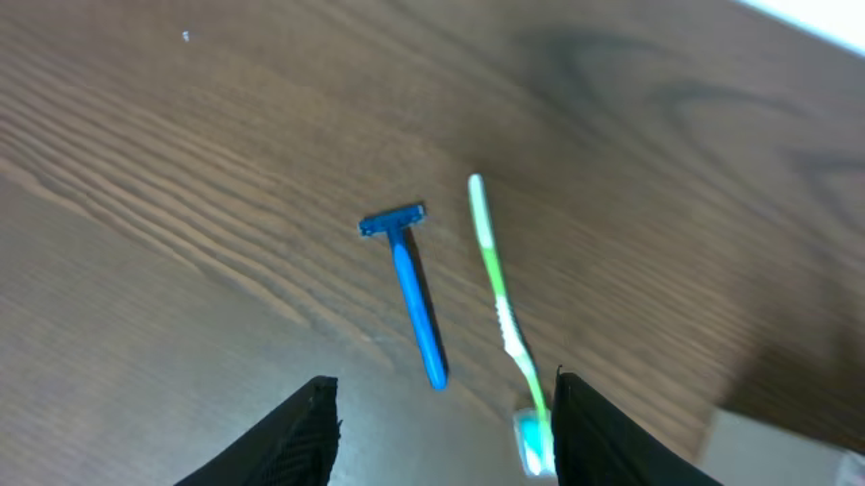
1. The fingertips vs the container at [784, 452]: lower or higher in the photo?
The fingertips are higher in the photo.
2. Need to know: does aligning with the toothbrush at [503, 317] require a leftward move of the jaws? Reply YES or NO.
NO.
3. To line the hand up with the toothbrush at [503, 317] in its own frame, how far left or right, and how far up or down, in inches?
Go 2 inches to the right and 4 inches down.
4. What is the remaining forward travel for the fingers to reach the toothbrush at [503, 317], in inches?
About 6 inches along the axis.
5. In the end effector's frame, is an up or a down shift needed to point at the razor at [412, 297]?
For pointing at the razor at [412, 297], the required vertical shift in the gripper's own frame is down.
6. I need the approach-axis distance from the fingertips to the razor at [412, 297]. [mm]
The razor at [412, 297] is 157 millimetres ahead.
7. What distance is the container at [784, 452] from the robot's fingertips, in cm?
Approximately 23 centimetres.
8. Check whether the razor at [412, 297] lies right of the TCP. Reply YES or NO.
NO.
